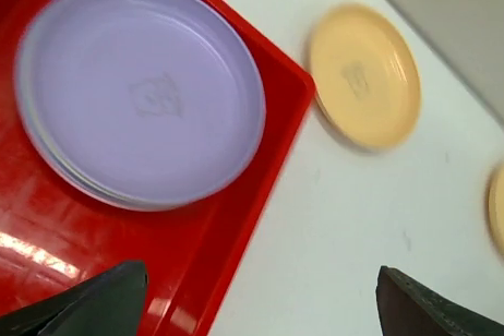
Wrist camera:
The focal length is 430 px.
The nearer to the camera, of the faint bear sketch at (156,97) and the orange-yellow plate at (361,61), is the faint bear sketch.
